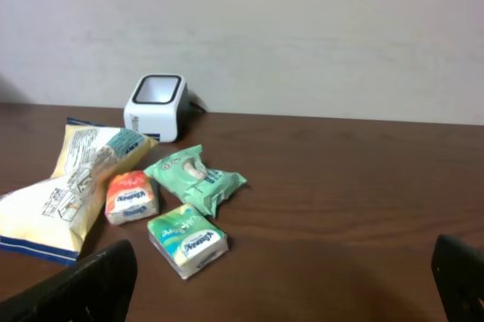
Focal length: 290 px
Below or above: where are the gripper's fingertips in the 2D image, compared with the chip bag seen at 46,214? Below
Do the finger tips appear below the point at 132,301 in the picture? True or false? False
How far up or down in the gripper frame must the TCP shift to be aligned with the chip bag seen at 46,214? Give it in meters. 0.094 meters down
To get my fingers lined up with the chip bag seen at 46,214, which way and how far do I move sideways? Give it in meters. 0.229 meters to the left
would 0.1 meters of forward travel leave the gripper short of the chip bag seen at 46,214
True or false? True
